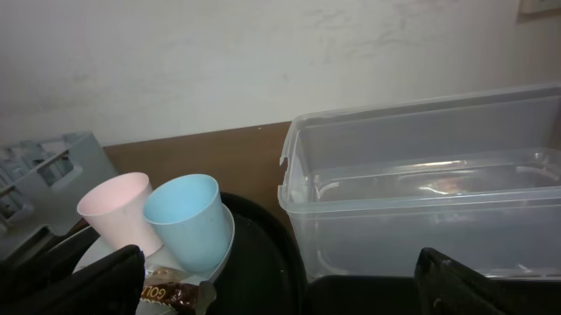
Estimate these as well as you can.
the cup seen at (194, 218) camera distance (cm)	25.3
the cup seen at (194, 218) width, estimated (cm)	6.3
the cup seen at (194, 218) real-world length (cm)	10.0
